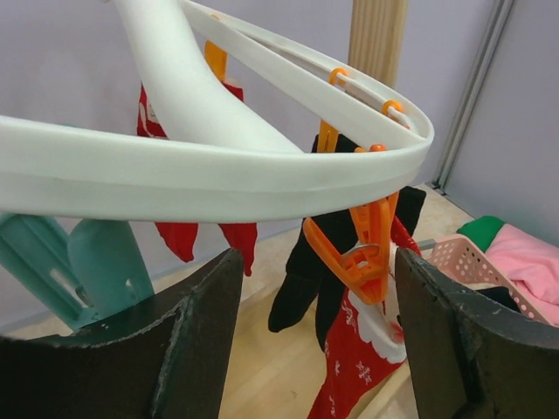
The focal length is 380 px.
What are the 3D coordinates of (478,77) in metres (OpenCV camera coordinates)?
(0.437, -0.291, 0.785)

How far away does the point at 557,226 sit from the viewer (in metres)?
0.734

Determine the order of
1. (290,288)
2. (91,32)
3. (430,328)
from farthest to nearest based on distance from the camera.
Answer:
(91,32), (290,288), (430,328)

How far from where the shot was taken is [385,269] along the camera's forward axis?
198mm

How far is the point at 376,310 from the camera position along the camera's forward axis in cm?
22.0

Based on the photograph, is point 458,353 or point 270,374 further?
point 270,374

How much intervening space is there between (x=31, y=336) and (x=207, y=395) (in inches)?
23.44

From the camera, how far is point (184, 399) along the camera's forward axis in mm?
88

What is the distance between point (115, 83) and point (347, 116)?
0.418 metres

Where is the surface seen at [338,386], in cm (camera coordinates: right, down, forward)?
(4.4, 13.0, 27.3)

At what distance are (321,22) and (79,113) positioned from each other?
1.203 feet

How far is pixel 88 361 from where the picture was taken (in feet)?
0.174

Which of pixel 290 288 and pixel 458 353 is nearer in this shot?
pixel 458 353

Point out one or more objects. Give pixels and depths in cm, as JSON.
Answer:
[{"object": "red patterned sock", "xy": [361, 358], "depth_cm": 24.7}, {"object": "orange clip", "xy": [361, 262], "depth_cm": 20.5}]

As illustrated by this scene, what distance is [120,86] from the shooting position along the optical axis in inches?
19.64

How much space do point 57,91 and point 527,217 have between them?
35.08 inches

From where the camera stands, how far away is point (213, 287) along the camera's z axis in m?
0.110

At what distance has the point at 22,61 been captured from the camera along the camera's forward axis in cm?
43.9
